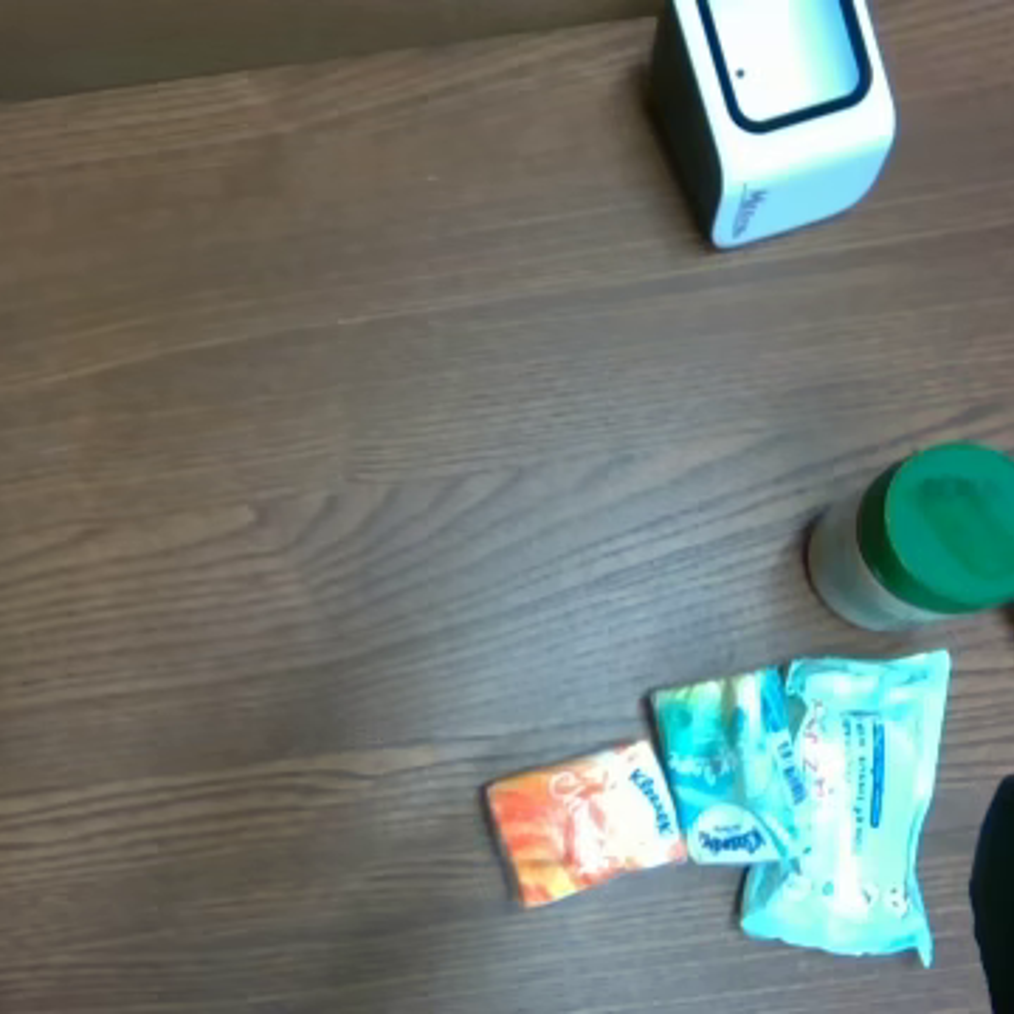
Q1. Suppose the gripper picks items starting from the bottom of the frame and working up. Which of the jar or the orange packet at pixel x=581, y=812 does it pick second?
A1. the jar

Q2. If the image were cropped to keep only x >= width / 2, would the jar be cut out?
A2. no

Q3. If objects were handed over in order from the top of the image to the bottom, which of the orange packet at pixel x=581, y=812 or the jar would be handed over first?
A3. the jar

Q4. If someone pokes the right side of the jar from the camera's perspective, does it slide farther or closer with respect to the orange packet at pixel x=581, y=812?
A4. closer

